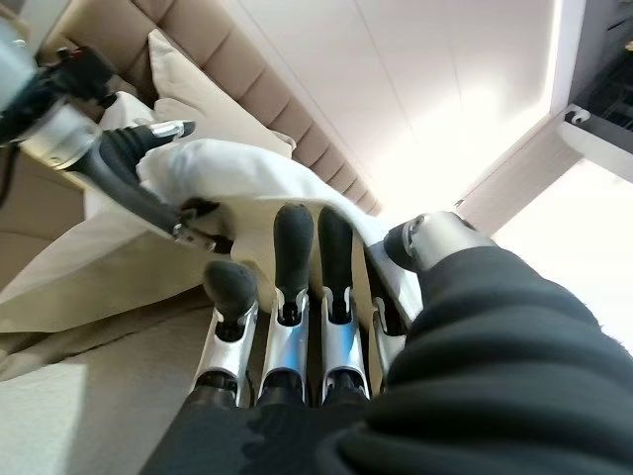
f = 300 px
What's the depth of the spot at pixel x=297, y=151 in this frame?
a: 120cm
b: 171cm
b
From where this photo was taken, how far away is the spot at pixel x=506, y=237?
a: 567cm
b: 182cm
c: 322cm
d: 103cm
c
Please determine how far apart the spot at pixel x=506, y=237 and the spot at pixel x=297, y=151 are.
a: 264cm
b: 173cm
a
